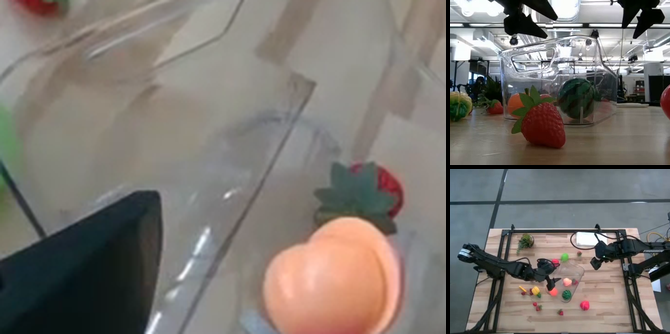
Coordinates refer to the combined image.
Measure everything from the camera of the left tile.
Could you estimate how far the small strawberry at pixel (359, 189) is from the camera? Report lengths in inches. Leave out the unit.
11.5
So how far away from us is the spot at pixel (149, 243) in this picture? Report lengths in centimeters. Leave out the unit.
10.1
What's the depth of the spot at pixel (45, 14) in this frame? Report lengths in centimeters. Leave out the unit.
37.3
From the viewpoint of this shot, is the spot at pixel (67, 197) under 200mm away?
no
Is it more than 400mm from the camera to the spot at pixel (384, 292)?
no
